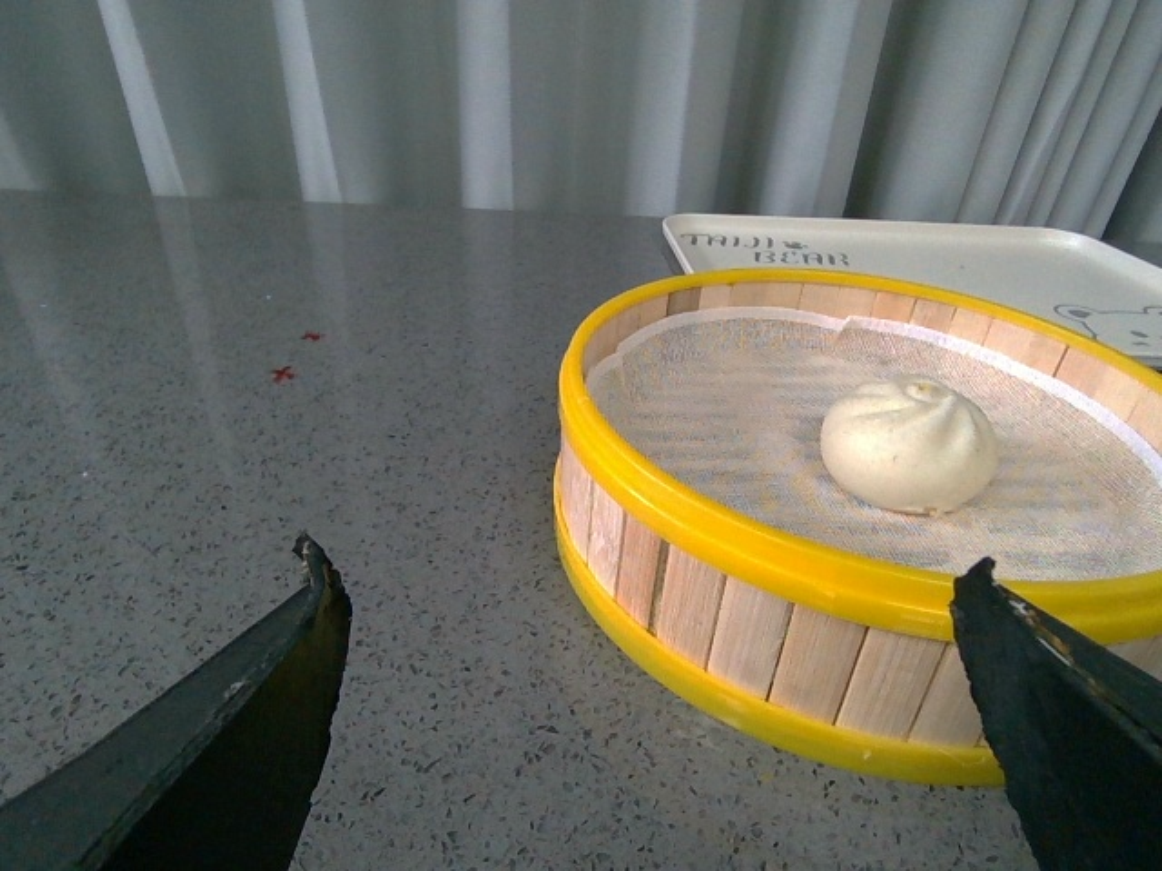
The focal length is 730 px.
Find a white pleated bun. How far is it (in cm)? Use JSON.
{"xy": [908, 447], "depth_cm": 24.1}
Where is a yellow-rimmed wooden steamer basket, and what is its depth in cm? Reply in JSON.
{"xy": [763, 617], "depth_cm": 18.5}
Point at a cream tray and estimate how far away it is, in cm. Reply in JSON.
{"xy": [945, 245], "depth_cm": 65.0}
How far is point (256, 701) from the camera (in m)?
0.07
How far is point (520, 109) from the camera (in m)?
0.63
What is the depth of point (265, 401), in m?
0.35
